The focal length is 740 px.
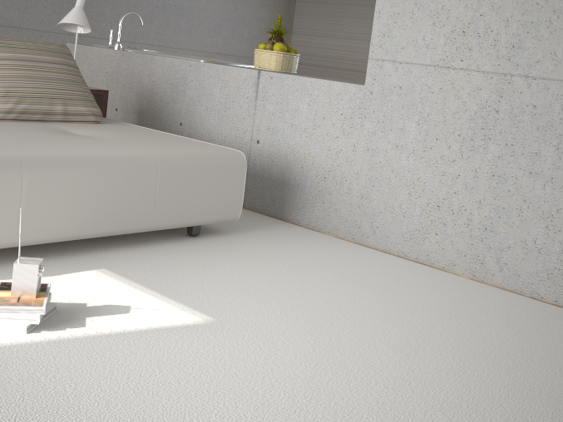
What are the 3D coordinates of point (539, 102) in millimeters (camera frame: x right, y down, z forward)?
(1394, -582, 3867)

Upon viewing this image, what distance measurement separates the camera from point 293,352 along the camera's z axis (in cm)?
289

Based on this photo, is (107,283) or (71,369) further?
(107,283)

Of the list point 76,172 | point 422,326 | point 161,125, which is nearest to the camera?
point 422,326

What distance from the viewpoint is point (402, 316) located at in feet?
11.3

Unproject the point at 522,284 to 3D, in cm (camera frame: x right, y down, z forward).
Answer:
(132, 40, 403)

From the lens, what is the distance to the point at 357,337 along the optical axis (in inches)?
123

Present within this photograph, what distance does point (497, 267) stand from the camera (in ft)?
13.5

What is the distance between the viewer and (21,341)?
8.92 ft

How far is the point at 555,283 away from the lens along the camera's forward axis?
154 inches

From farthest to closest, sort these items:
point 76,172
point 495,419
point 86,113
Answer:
point 86,113 → point 76,172 → point 495,419

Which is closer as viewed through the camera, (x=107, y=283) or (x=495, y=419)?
(x=495, y=419)

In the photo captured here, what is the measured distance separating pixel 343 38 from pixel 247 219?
535 centimetres

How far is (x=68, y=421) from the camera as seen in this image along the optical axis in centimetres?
222

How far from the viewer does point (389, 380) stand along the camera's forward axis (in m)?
2.74

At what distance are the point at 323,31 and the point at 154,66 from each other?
4.46m

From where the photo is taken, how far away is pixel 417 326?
333 cm

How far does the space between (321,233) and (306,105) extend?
2.84 ft

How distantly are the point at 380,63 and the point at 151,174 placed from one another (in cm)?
160

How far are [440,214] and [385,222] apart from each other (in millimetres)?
398

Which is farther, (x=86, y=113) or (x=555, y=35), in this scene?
(x=86, y=113)

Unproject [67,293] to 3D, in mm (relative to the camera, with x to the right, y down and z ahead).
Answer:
(-909, 347, 3254)

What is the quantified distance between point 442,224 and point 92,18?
5205 millimetres
